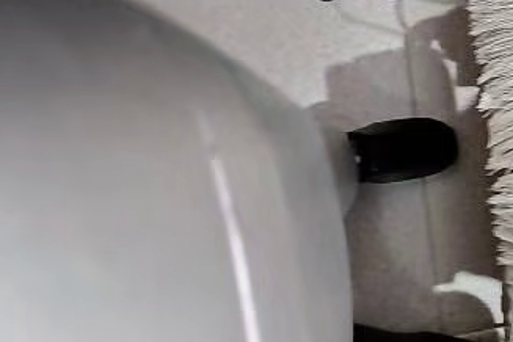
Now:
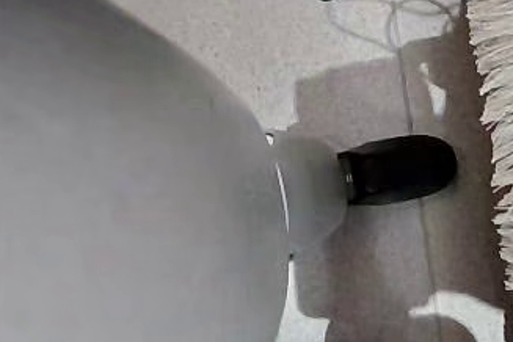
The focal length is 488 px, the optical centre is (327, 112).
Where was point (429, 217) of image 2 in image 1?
[430, 195]
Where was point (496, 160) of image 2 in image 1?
[492, 145]
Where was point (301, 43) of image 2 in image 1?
[311, 26]
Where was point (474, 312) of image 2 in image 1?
[470, 284]
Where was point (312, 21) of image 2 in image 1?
[321, 4]
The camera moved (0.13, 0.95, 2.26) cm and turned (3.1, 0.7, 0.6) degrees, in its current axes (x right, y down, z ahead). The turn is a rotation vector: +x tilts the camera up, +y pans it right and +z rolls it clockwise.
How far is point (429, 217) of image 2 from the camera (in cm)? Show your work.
In image 1: (430, 195)
Lens distortion: small
With the camera's turn undone = (430, 195) rotated by (-3.1, -0.7, -0.6) degrees = (426, 221)
Parallax in y = 221 − 217 = 4 px, too small to triangulate
Estimated depth ≈ 55.0 cm
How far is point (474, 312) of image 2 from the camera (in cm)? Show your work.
In image 1: (470, 284)
Lens distortion: small
With the camera's turn undone = (470, 284) rotated by (-3.1, -0.7, -0.6) degrees = (468, 312)
Parallax in x = 468 − 474 = -6 px, too small to triangulate
Estimated depth ≈ 53.6 cm
